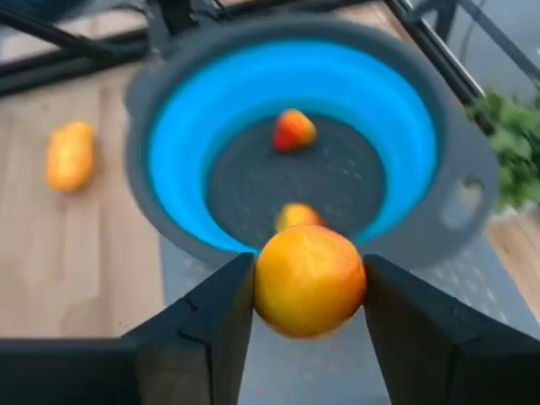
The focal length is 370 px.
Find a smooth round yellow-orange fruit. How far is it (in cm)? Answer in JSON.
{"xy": [309, 280], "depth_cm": 9.3}
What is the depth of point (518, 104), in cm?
32.2
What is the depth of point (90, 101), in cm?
59.4
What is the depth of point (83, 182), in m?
0.507
